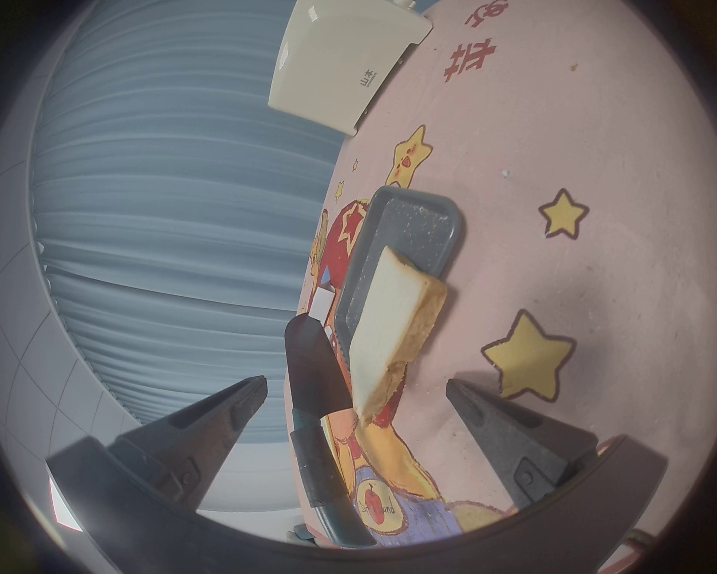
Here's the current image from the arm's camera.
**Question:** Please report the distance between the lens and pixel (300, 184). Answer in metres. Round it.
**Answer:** Somewhere near 0.78 metres.

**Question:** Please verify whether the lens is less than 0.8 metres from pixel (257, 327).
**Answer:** No

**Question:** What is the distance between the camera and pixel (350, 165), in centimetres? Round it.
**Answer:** Roughly 29 centimetres.

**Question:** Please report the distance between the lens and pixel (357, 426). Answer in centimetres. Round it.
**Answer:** The camera is 17 centimetres from pixel (357, 426).

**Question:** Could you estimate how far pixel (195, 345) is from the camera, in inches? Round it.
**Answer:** The depth is 42 inches.

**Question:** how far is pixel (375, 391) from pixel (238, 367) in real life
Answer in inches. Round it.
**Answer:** About 65 inches.

